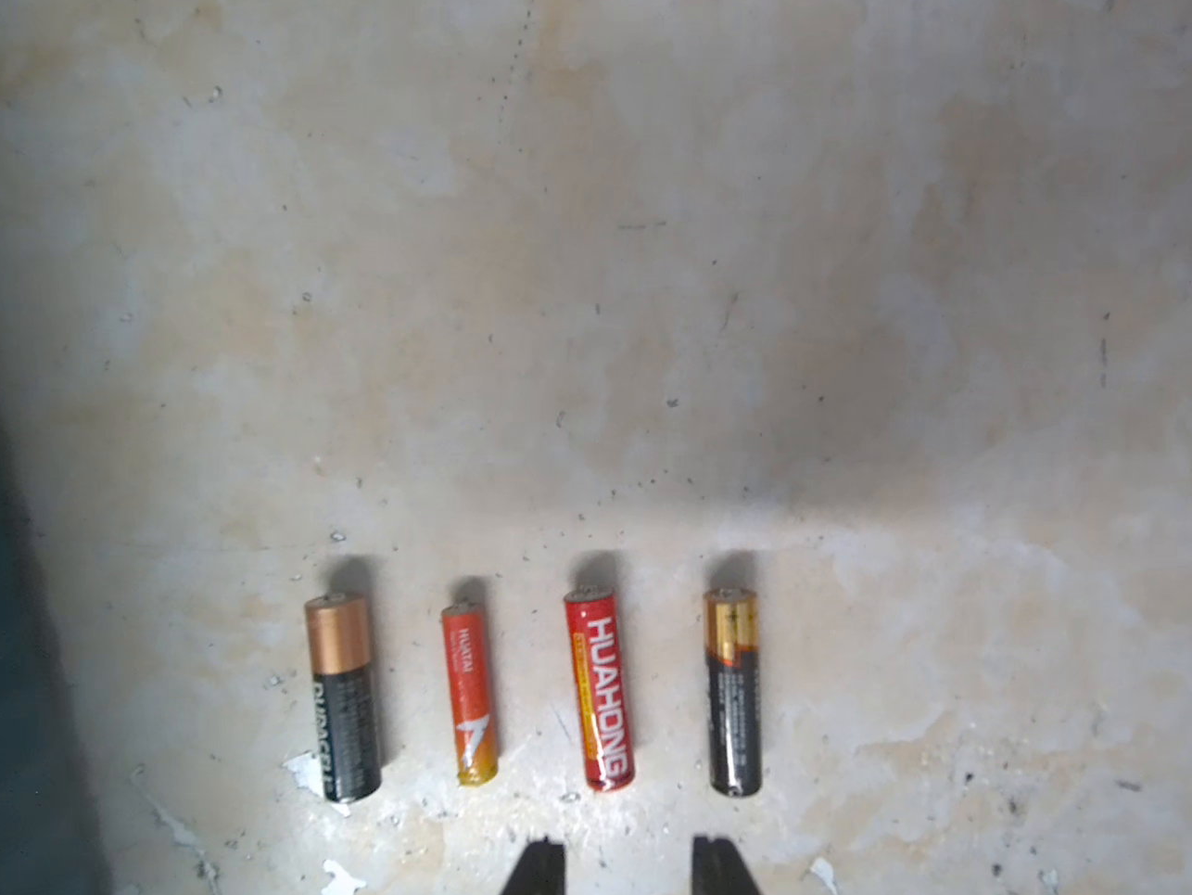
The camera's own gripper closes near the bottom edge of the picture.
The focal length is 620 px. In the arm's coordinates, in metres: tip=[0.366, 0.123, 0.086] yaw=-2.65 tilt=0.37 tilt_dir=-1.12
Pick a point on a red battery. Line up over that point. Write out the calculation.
Red battery: pixel (599, 691)
Spot straight below the gripper: (615, 718)
Gap right in the image ≈ -0.004 m
Gap up in the image ≈ 0.007 m
Image right, in the arm's axes = (cos(yaw), sin(yaw)) = (cos(-2.65), sin(-2.65)) = (-0.882, -0.472)
Image up, in the arm's axes = (-sin(yaw), cos(yaw)) = (0.472, -0.882)
Move = gap right × image right + gap up × image up = -0.004 × (-0.882, -0.472) + 0.007 × (0.472, -0.882) = (0.007, -0.004) m
Goal = tip + move = (0.366, 0.123) + (0.007, -0.004) = (0.373, 0.119) m
Length of the move = √(0.007² + (-0.004)²) = 0.008 m
Lined up before moving (within 0.02 m)? 0.008 < 0.02, so yes
